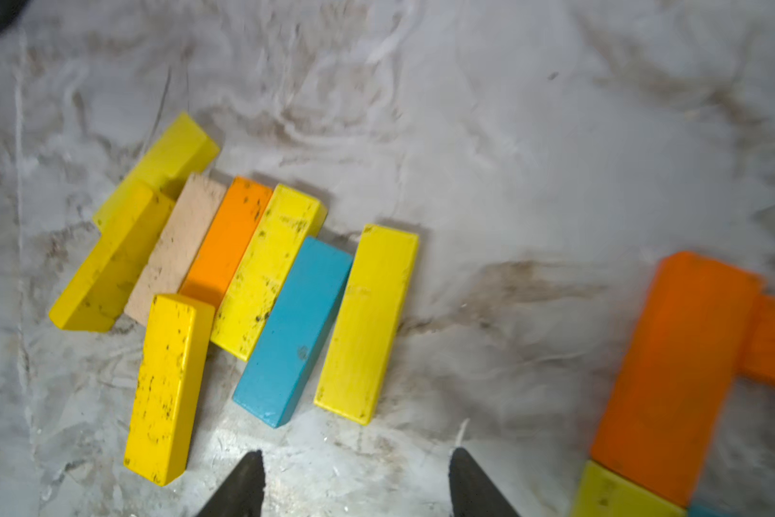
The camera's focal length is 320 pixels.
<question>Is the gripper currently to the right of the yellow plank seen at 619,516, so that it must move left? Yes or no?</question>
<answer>No</answer>
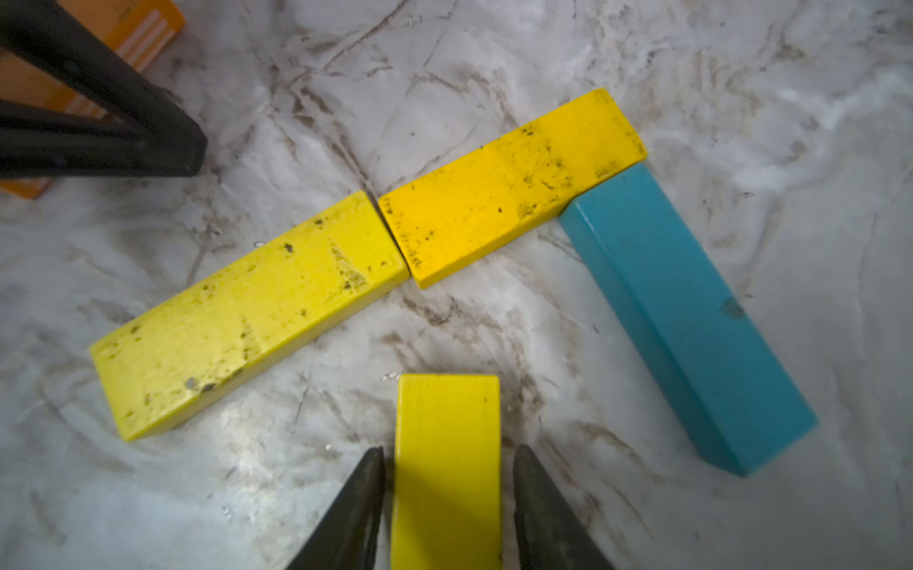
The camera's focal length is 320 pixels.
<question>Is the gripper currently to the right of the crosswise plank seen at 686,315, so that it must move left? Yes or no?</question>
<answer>No</answer>
